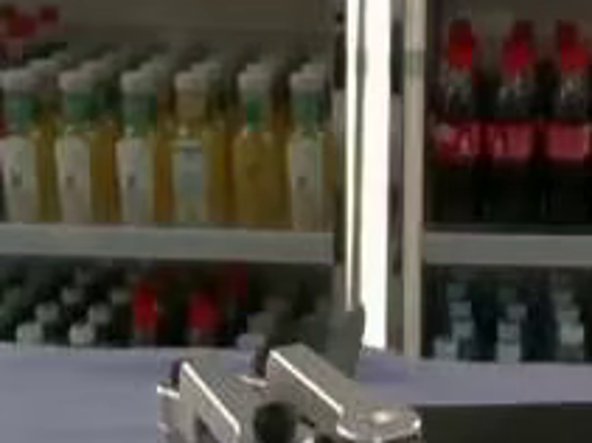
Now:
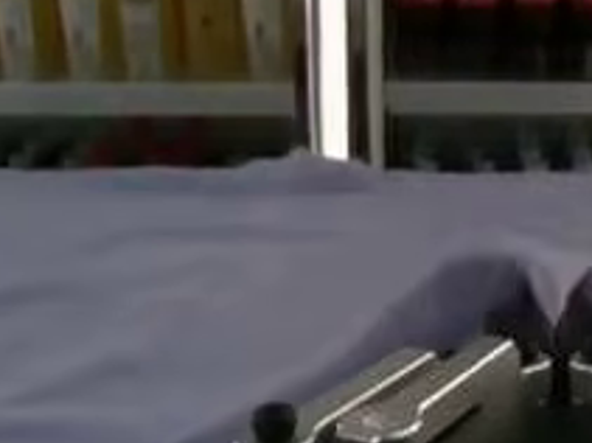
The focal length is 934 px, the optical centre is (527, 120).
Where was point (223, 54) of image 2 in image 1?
[266, 203]
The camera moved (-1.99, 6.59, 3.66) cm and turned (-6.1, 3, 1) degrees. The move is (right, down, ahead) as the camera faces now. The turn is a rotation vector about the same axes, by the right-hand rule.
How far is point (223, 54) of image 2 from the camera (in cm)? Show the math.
In image 1: (266, 203)
Lens distortion: small
Without the rotation = (266, 203) rotated by (6.1, -3, -1) degrees = (214, 109)
Shift in y = 109 - 54 = 55 px
Pixels from centre = 109 - 120 = -11 px
Depth = (focal length × move down - pixels from centre × move ahead) / shift = (934 × 6.59 - (-11) × 3.66) / 55 = (6155.06 - (-40.26)) / 55 = 6195.32 / 55 = 112.6 cm
